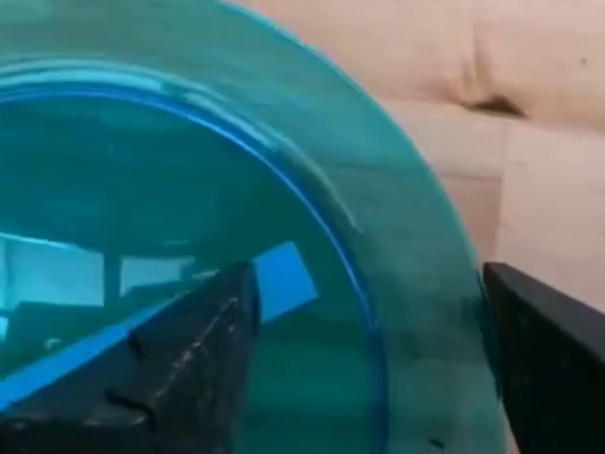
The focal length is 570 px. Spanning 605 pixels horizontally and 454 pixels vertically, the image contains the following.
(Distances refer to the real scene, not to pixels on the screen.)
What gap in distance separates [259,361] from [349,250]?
2.6cm

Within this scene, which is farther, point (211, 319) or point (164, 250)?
point (164, 250)

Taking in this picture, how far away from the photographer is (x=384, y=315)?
4.25 inches

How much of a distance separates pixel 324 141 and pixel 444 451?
6.2 centimetres

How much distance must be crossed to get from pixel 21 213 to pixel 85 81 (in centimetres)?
2.6

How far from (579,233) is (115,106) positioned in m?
0.091

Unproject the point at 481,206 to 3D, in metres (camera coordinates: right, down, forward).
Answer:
(0.034, -0.004, 0.109)

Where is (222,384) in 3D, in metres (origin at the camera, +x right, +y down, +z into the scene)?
(-0.012, 0.023, 0.087)

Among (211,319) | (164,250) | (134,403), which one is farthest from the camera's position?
(164,250)

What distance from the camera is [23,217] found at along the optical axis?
103 millimetres

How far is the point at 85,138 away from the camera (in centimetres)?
10.4

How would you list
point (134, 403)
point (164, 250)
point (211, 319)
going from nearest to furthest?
1. point (134, 403)
2. point (211, 319)
3. point (164, 250)

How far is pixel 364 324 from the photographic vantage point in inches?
4.21

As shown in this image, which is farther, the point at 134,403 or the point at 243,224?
the point at 243,224

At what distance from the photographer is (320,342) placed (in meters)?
0.107

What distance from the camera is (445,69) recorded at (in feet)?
0.357

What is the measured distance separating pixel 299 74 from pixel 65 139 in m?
0.045

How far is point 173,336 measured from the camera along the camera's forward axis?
76 millimetres

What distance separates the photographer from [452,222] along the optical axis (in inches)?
4.29

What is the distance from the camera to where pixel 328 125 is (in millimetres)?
107

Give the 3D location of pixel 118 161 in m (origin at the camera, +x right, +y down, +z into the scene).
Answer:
(-0.033, -0.012, 0.104)

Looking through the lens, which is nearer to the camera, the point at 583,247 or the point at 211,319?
the point at 211,319

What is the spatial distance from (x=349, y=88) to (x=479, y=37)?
28 millimetres
